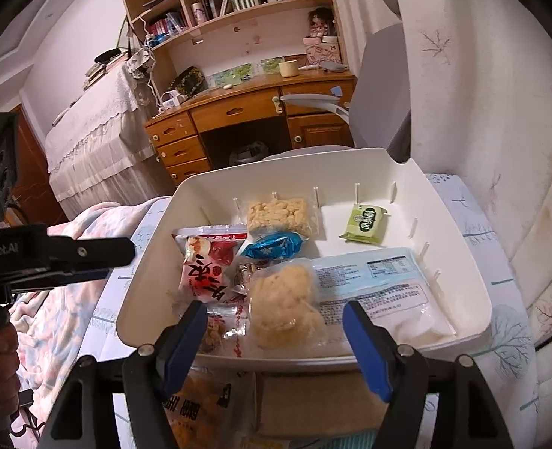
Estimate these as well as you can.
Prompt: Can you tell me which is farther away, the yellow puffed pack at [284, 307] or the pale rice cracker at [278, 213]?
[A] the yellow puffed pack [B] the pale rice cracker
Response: [B] the pale rice cracker

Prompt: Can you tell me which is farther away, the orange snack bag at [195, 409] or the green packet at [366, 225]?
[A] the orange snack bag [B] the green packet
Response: [B] the green packet

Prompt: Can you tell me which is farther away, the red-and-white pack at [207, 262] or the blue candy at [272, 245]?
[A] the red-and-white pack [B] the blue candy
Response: [B] the blue candy

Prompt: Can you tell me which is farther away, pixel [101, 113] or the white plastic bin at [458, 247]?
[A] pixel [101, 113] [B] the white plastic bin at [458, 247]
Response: [A] pixel [101, 113]

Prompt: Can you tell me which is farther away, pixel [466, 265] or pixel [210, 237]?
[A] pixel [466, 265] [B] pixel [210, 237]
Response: [B] pixel [210, 237]

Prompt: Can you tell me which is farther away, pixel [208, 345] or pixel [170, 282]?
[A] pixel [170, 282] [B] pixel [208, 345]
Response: [A] pixel [170, 282]

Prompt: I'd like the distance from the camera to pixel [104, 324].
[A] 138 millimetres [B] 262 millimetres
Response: [B] 262 millimetres

